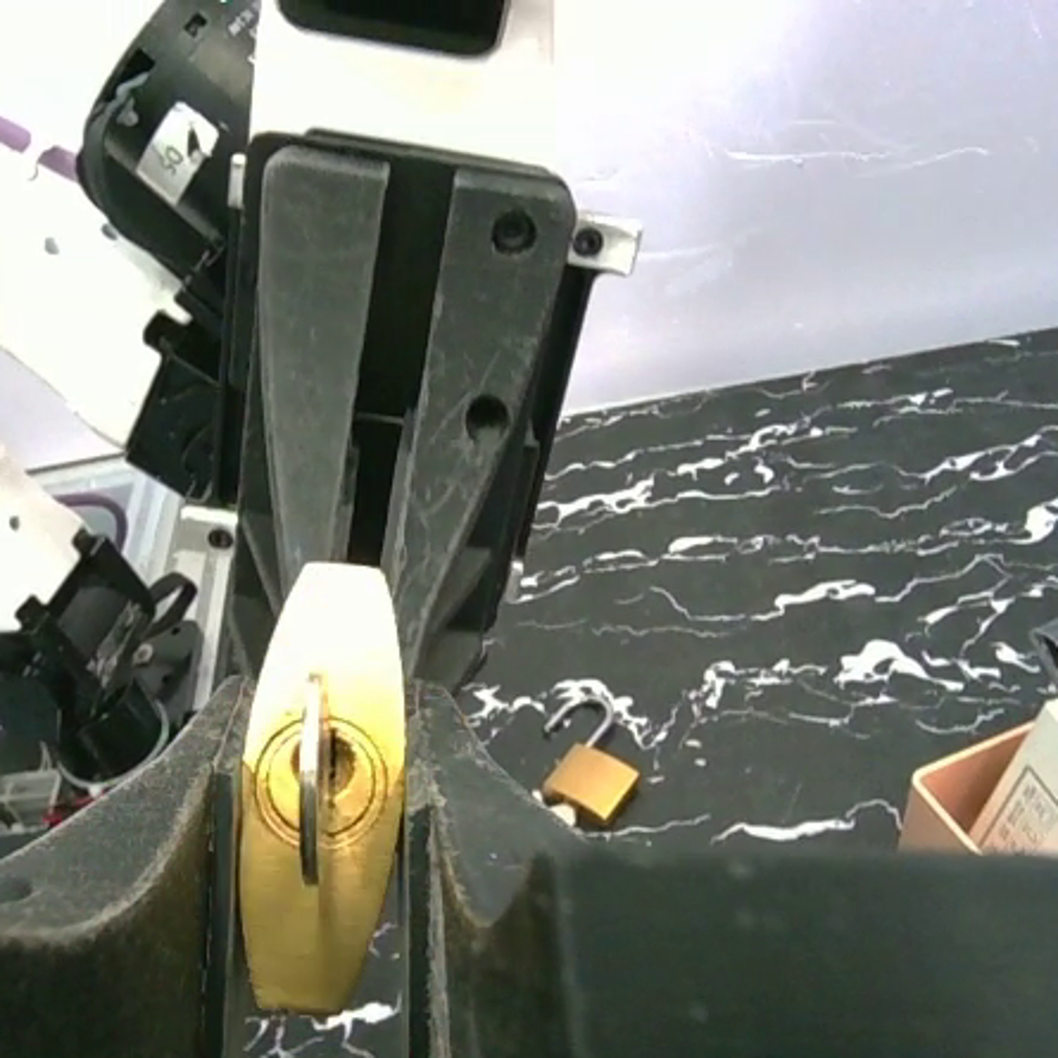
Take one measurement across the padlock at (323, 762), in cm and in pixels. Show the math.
Actual span ≈ 5.1 cm
Edge pixels: (310, 1011), (335, 565)
Span in pixels = √((335 - 310)² + (1011 - 565)²) = 447 px
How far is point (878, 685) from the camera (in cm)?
51.6
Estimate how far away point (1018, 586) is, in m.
0.54
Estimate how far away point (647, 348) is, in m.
0.75
